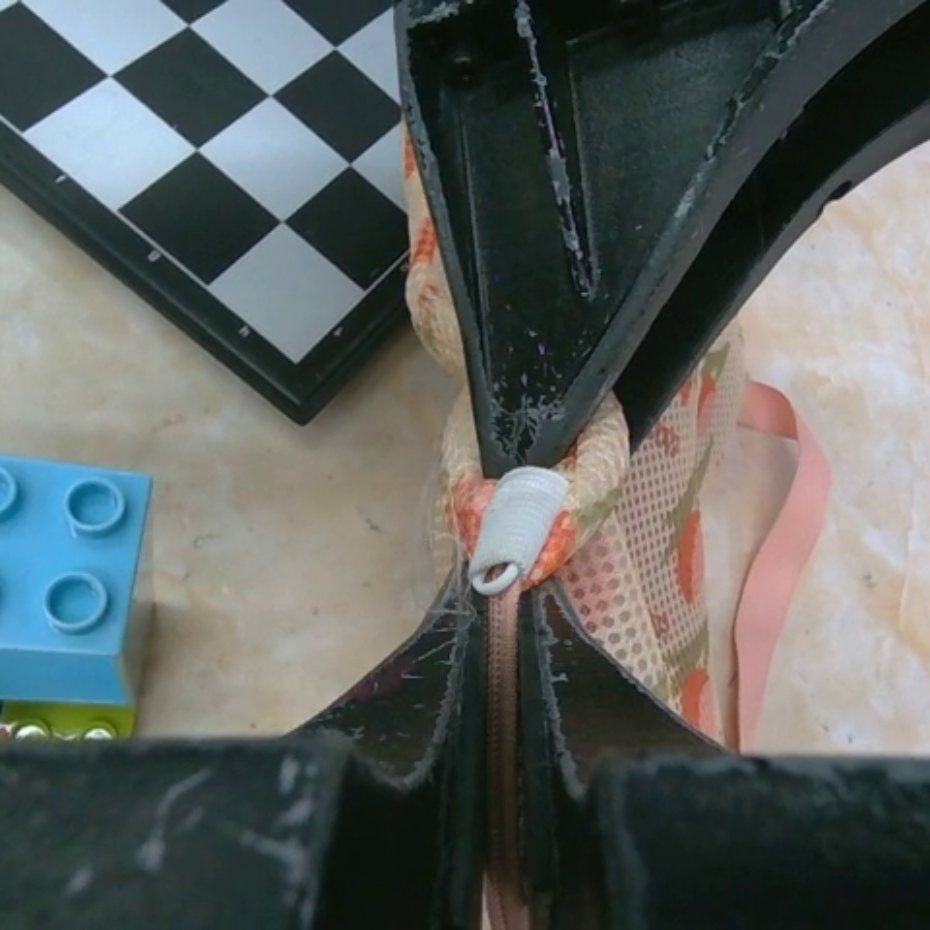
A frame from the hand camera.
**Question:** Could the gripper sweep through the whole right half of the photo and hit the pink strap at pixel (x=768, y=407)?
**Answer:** yes

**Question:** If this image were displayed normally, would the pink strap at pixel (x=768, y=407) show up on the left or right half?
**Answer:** right

